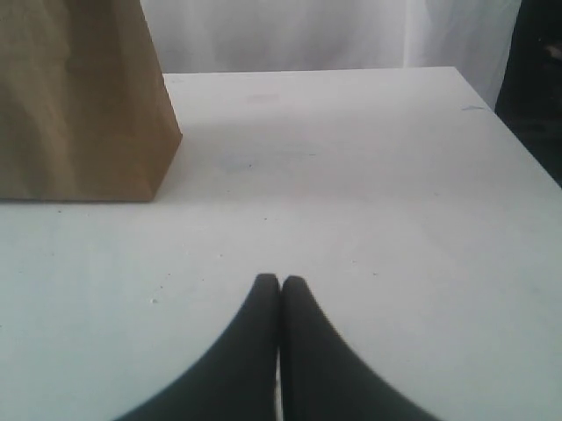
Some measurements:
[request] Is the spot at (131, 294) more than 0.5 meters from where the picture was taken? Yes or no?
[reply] No.
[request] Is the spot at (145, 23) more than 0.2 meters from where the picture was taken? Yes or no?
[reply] Yes.
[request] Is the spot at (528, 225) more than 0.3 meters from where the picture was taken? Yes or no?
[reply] Yes.
